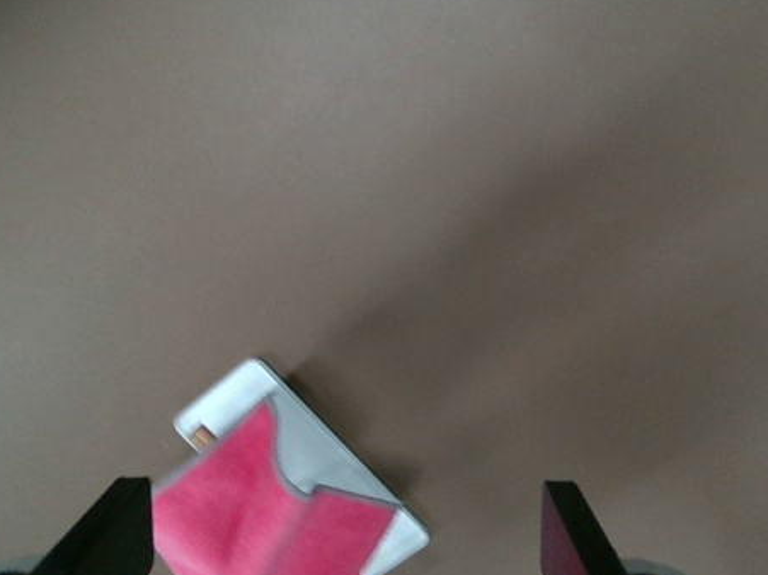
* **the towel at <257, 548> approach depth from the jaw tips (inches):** 11
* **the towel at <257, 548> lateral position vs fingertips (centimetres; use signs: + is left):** +8
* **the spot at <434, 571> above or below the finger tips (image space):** below
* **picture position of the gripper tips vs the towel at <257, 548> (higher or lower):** higher
